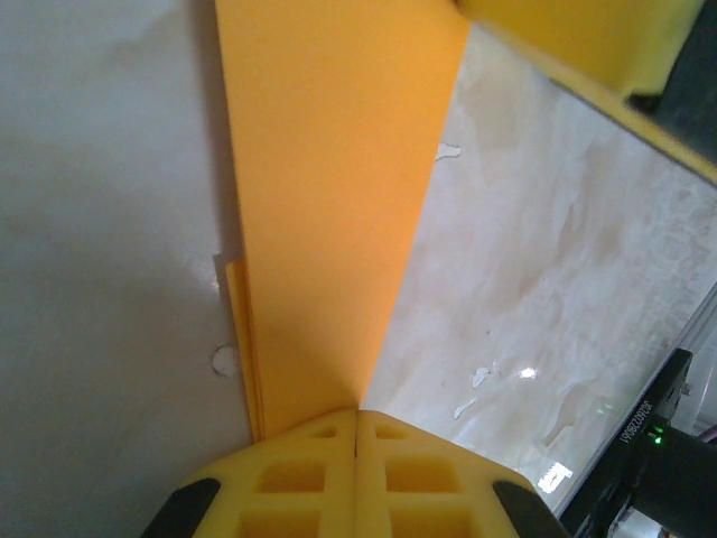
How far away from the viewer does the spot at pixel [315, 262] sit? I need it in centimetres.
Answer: I'd say 7.3 cm.
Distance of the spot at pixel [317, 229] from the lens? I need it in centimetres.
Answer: About 7.1 cm.
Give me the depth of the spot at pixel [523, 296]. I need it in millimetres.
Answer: It's 133 mm away.
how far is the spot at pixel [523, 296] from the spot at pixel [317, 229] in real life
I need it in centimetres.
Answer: It's about 8.6 cm.
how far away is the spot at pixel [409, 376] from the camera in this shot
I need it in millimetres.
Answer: Roughly 105 mm.
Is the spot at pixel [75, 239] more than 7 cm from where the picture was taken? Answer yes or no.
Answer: No.
